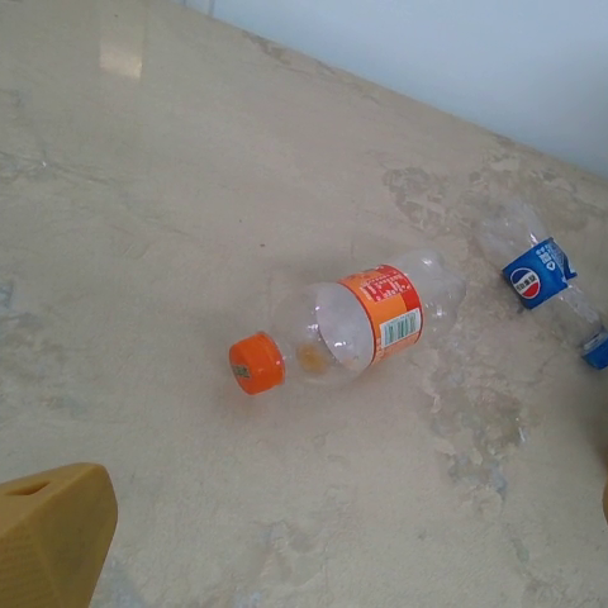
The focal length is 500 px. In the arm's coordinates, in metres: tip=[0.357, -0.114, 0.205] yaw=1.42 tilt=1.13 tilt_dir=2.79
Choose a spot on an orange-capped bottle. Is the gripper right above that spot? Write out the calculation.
Orange-capped bottle: pixel (350, 323)
Spot straight below the gripper: (199, 586)
Error right in the picture ≈ 0.051 m
Error up in the picture ≈ 0.128 m
Picture right, in the arm's axes = (cos(yaw), sin(yaw)) = (cos(1.42), sin(1.42)) = (0.150, 0.989)
Picture up, in the arm's axes = (-sin(yaw), cos(yaw)) = (-0.989, 0.150)
Move = error right × picture right + error up × picture up = 0.051 × (0.150, 0.989) + 0.128 × (-0.989, 0.150) = (-0.119, 0.070) m
Goal = tip + move = (0.357, -0.114) + (-0.119, 0.070) = (0.238, -0.044) m
Distance to move = √((-0.119)² + 0.070²) = 0.138 m
Lined up (within 0.02 m)? 0.138 ≥ 0.02, so no
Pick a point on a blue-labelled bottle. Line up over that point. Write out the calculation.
Blue-labelled bottle: pixel (540, 272)
Spot straight below the gripper: (199, 586)
Error right in the picture ≈ 0.218 m
Error up in the picture ≈ 0.225 m
Picture right, in the arm's axes = (cos(yaw), sin(yaw)) = (cos(1.42), sin(1.42)) = (0.150, 0.989)
Picture up, in the arm's axes = (-sin(yaw), cos(yaw)) = (-0.989, 0.150)
Move = error right × picture right + error up × picture up = 0.218 × (0.150, 0.989) + 0.225 × (-0.989, 0.150) = (-0.190, 0.249) m
Goal = tip + move = (0.357, -0.114) + (-0.190, 0.249) = (0.167, 0.135) m
Distance to move = √((-0.190)² + 0.249²) = 0.313 m
Lined up before the move (within 0.02 m)? 0.313 ≥ 0.02, so no
